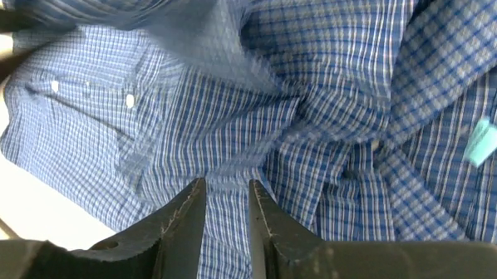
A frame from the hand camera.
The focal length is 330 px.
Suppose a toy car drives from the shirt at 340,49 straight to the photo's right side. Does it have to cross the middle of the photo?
No

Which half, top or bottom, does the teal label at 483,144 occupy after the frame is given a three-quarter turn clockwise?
Top

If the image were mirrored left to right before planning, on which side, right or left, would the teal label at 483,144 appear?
Left

